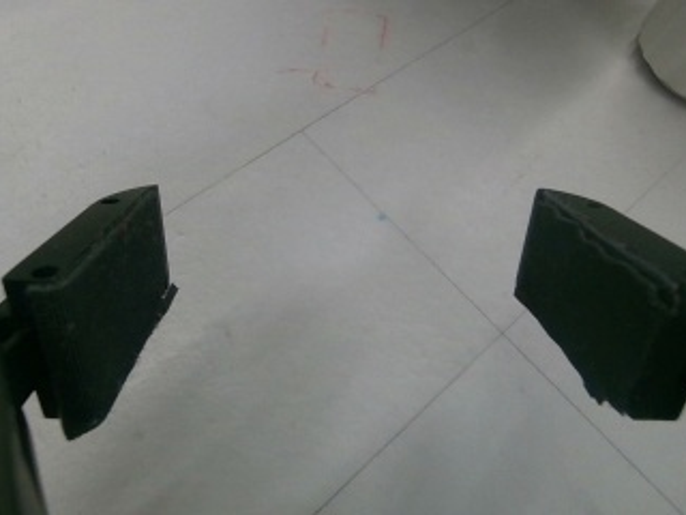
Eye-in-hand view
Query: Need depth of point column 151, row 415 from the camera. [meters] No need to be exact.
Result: 0.12 meters.
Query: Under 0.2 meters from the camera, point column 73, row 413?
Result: Yes.
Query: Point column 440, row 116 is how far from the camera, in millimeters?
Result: 171 millimeters.
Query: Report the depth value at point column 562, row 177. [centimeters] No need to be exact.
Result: 17 centimeters.
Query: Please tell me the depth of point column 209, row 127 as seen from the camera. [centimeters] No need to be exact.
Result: 16 centimeters.
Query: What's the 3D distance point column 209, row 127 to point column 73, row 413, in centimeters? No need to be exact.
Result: 11 centimeters.
